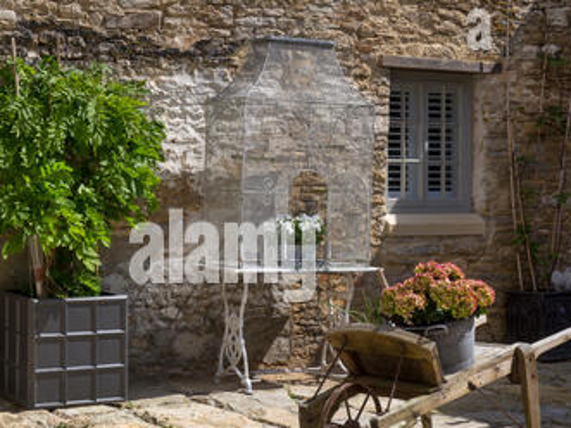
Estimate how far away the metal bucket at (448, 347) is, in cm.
518.8
